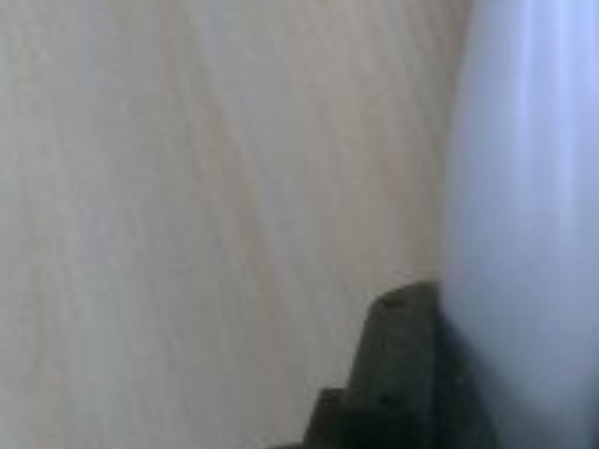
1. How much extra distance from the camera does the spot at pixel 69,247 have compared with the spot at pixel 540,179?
62 mm
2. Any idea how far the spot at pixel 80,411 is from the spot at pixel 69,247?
29 mm
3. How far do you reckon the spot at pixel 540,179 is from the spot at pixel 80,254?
88 mm
